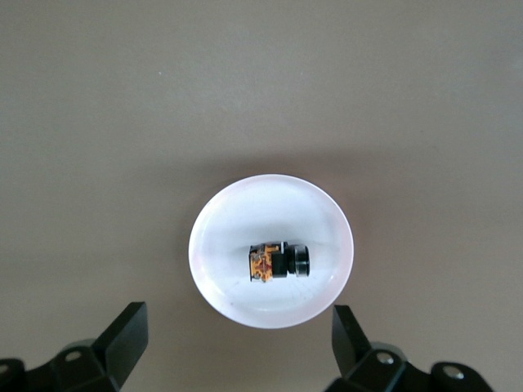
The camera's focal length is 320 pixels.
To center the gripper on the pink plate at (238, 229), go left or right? Left for the pink plate at (238, 229).
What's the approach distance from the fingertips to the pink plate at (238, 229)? Around 20 cm to go.
